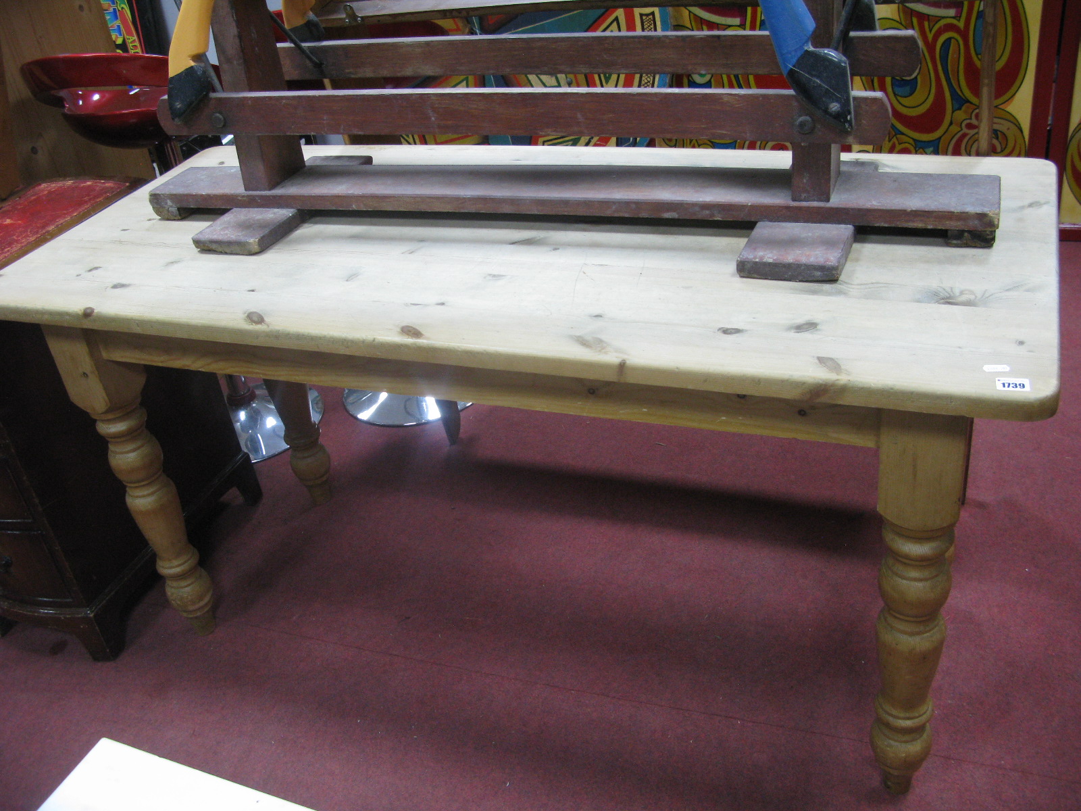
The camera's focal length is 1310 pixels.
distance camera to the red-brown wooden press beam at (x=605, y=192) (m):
2.47
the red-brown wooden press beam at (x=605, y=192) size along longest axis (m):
1.61
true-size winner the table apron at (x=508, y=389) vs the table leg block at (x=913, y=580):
table apron
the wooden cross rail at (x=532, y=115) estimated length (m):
1.33
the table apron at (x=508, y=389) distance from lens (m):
2.31
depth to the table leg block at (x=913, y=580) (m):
2.21
